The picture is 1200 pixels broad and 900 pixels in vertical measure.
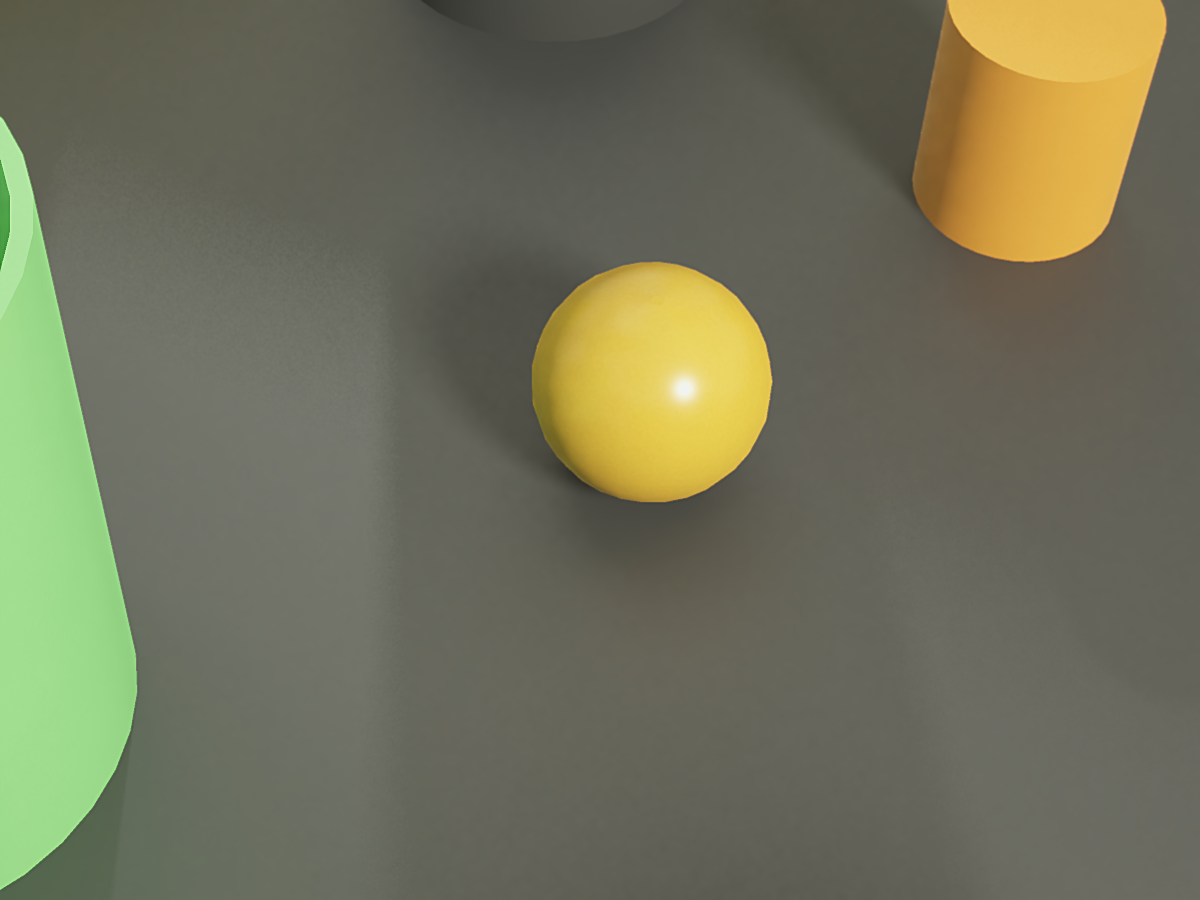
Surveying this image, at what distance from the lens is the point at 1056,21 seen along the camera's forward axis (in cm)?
42.9

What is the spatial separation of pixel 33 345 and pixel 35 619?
0.152 feet

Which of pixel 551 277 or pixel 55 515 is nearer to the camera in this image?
pixel 55 515

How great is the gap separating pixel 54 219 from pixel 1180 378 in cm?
22.5

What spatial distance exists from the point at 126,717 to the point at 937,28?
241 millimetres

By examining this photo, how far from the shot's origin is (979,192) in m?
0.445

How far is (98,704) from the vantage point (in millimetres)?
358

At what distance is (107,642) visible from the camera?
0.357 meters

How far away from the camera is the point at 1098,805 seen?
1.234ft

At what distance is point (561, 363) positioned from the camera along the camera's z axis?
1.275ft

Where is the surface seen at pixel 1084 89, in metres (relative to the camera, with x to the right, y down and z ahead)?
(0.090, -0.067, 0.420)

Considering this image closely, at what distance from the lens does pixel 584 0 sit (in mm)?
484

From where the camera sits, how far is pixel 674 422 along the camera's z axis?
0.383 metres

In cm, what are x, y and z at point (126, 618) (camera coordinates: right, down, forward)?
(-7.9, 2.8, 37.7)

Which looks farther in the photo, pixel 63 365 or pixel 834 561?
pixel 834 561

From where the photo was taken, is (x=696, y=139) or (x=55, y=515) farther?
(x=696, y=139)

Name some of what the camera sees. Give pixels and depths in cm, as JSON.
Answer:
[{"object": "ball", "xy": [651, 382], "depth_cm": 38.1}]

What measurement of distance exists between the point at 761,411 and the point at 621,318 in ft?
0.101
